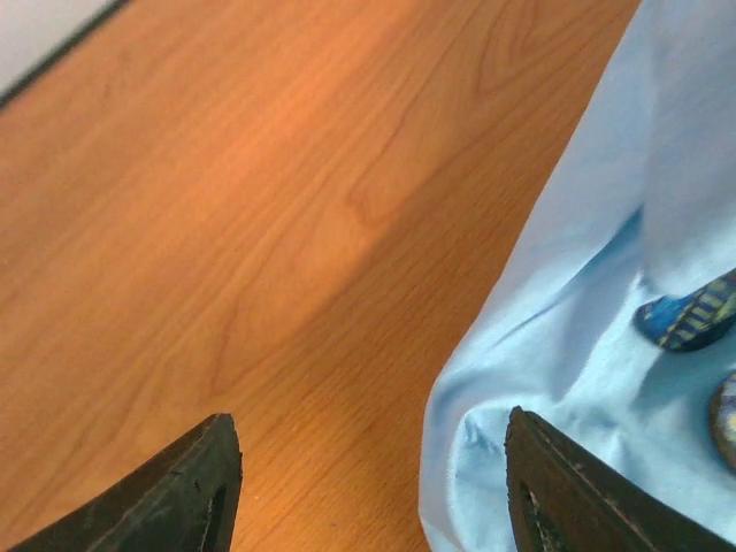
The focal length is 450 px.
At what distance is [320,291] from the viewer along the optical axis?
0.214 metres

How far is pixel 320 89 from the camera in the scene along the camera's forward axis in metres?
0.242

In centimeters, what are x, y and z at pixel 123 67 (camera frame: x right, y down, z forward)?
(-13.9, -12.1, 25.7)

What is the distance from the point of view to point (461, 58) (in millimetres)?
239

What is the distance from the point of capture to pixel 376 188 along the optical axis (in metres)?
0.225

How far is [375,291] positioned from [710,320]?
0.461ft

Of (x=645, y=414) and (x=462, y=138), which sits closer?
(x=645, y=414)

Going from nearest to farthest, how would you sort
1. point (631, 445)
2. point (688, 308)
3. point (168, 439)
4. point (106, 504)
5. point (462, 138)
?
point (106, 504) → point (631, 445) → point (688, 308) → point (168, 439) → point (462, 138)

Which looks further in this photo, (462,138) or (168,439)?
(462,138)

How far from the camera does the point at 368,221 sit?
220 millimetres

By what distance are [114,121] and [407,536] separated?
0.257m

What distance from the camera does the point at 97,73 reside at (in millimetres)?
258

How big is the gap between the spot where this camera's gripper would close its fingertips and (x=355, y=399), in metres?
0.107

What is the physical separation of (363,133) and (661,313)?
0.159 m

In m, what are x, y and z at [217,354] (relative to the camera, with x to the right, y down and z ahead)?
(-0.068, 0.036, 0.210)

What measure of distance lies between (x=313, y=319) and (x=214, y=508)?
124mm

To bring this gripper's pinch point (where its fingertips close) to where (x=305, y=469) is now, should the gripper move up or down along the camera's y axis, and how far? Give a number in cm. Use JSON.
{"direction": "down", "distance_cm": 4.8}

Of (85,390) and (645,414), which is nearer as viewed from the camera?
(645,414)

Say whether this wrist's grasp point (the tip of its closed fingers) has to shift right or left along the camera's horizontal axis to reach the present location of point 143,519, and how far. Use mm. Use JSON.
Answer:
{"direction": "left", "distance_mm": 33}

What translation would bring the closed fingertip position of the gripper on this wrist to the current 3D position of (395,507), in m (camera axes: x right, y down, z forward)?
(0.012, 0.062, 0.092)

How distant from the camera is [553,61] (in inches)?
9.22

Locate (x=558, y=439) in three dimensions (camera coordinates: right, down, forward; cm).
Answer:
(3.5, 2.9, 8.0)

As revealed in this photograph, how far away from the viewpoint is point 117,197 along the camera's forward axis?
236 millimetres

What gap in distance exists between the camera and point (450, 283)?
20.9 cm

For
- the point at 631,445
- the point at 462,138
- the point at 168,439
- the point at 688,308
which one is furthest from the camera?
the point at 462,138

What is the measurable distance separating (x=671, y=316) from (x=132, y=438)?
0.785 feet

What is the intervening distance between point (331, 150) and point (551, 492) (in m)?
0.191
